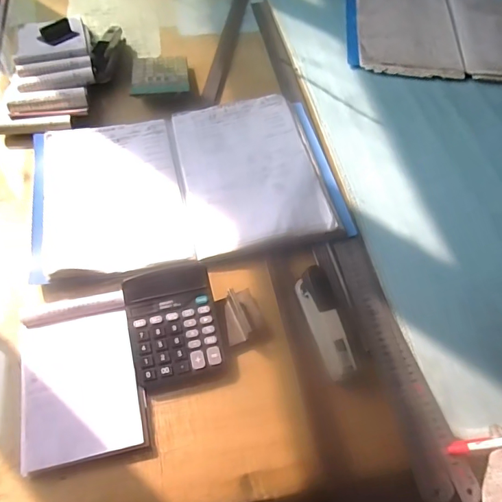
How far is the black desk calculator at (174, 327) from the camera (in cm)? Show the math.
Endpoints: (161, 269), (184, 382)
Actual span ≈ 15.0 cm
Span in the image = √((184 - 161)² + (382 - 269)²) = 115 px
Focal length ≈ 430 px
Distance = focal length × actual span / span in the image = 430 × 15.0 / 115 = 56.1 cm
